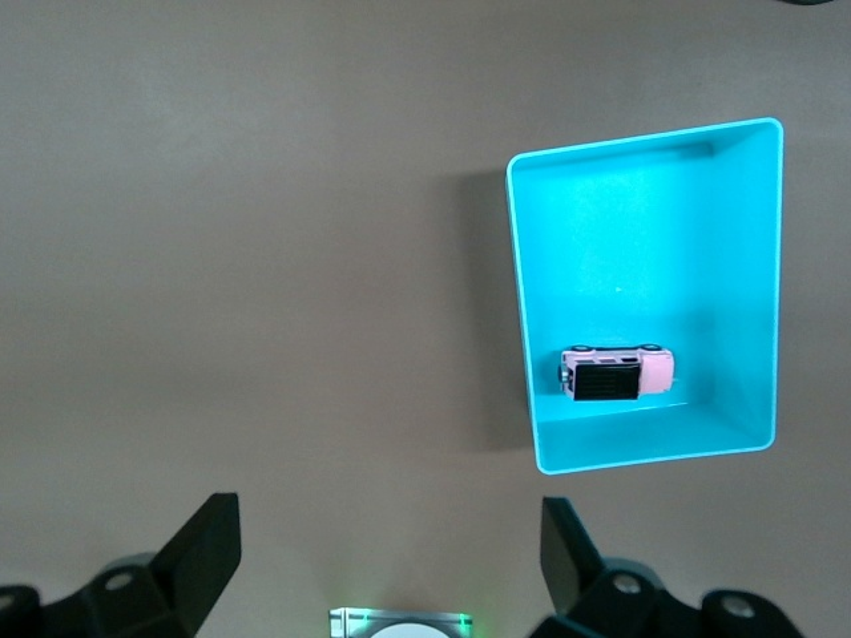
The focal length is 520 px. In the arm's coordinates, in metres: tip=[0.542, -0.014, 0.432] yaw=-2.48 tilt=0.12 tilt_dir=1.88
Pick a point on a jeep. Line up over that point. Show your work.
Jeep: pixel (613, 374)
Where the gripper would land: (430, 288)
Error right in the picture ≈ 0.196 m
Error up in the picture ≈ -0.087 m
Picture right, in the arm's axes = (cos(yaw), sin(yaw)) = (cos(-2.48), sin(-2.48)) = (-0.789, -0.614)
Picture up, in the arm's axes = (-sin(yaw), cos(yaw)) = (0.614, -0.789)
Move = error right × picture right + error up × picture up = 0.196 × (-0.789, -0.614) + (-0.087) × (0.614, -0.789) = (-0.208, -0.052) m
New position = tip + move = (0.542, -0.014) + (-0.208, -0.052) = (0.334, -0.066) m
Length of the move = √((-0.208)² + (-0.052)²) = 0.214 m
Lined up before moving (within 0.02 m)? 0.214 ≥ 0.02, so no
